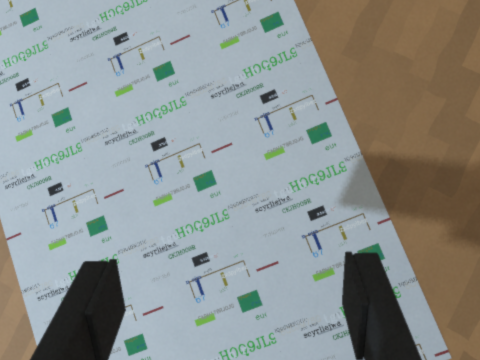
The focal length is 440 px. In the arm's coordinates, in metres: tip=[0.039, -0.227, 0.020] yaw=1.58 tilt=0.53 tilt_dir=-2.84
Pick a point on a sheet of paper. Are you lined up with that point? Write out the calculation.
Sheet of paper: pixel (185, 161)
Going straight down, the gripper lands at: (269, 244)
Gap right in the picture ≈ -0.047 m
Gap up in the picture ≈ 0.046 m
Picture right, in the arm's axes = (cos(yaw), sin(yaw)) = (cos(1.58), sin(1.58)) = (-0.009, 1.000)
Picture up, in the arm's axes = (-sin(yaw), cos(yaw)) = (-1.000, -0.009)
Move = gap right * picture right + gap up * picture up = -0.047 * (-0.009, 1.000) + 0.046 * (-1.000, -0.009) = (-0.046, -0.047) m
New position = tip + move = (0.039, -0.227) + (-0.046, -0.047) = (-0.007, -0.274) m
Distance to move = sqrt((-0.046)^2 + (-0.047)^2) = 0.066 m
Lined up (within 0.02 m)? 0.066 >= 0.02, so no
